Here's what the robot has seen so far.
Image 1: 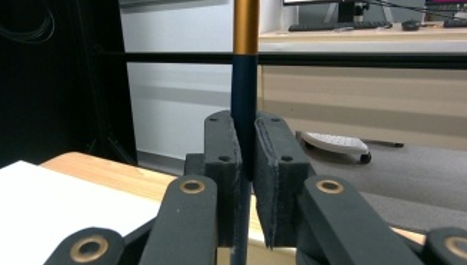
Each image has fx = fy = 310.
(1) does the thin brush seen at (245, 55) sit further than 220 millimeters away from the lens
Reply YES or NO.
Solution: NO
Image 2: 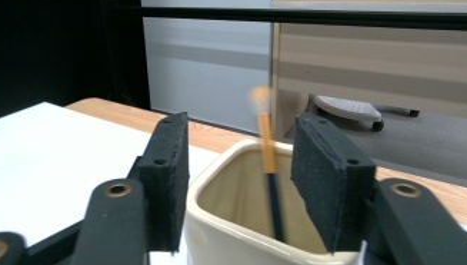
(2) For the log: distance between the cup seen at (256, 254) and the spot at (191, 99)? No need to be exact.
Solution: ~1630 millimeters
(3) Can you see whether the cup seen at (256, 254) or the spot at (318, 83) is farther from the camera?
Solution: the spot at (318, 83)
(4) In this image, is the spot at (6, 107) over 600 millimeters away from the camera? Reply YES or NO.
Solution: YES
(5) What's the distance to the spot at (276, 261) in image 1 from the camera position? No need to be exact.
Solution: ~174 millimeters
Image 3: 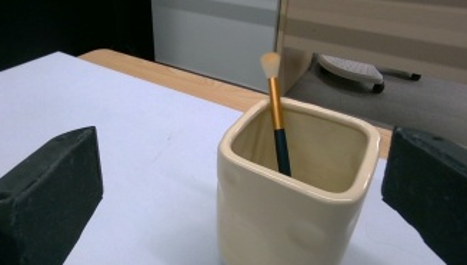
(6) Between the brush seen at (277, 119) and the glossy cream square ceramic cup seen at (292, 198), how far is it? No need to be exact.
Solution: ~69 millimeters
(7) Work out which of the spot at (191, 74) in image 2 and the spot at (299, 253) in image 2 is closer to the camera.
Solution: the spot at (299, 253) in image 2
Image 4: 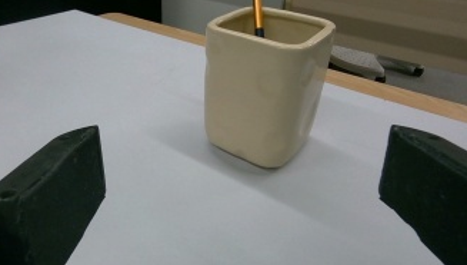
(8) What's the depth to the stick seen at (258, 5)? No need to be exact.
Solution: ~257 millimeters
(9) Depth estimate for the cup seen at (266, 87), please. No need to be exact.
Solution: ~211 millimeters
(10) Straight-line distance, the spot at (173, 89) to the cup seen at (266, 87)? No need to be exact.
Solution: ~178 millimeters
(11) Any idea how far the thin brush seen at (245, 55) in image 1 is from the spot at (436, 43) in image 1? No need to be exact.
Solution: ~1050 millimeters
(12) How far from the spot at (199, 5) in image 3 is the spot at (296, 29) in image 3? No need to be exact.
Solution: ~515 millimeters
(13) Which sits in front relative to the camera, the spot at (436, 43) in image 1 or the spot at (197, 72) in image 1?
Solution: the spot at (436, 43) in image 1
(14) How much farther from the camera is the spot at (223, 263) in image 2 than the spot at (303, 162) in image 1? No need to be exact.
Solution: 64 millimeters
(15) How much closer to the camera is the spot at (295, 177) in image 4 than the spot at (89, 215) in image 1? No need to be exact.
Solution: 127 millimeters
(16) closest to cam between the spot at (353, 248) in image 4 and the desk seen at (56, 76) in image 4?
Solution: the spot at (353, 248) in image 4
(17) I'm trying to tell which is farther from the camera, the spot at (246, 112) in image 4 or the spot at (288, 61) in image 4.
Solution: the spot at (246, 112) in image 4
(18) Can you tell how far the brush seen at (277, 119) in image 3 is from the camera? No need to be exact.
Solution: ~211 millimeters
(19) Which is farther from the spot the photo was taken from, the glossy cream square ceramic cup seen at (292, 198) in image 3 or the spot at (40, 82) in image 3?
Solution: the spot at (40, 82) in image 3
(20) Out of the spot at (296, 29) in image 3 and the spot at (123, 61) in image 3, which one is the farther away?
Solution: the spot at (296, 29) in image 3
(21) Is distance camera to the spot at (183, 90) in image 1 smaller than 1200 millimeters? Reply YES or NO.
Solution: NO
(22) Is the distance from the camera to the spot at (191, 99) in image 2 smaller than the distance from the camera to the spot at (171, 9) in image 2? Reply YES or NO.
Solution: NO
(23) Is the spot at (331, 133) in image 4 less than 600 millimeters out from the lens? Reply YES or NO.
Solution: YES
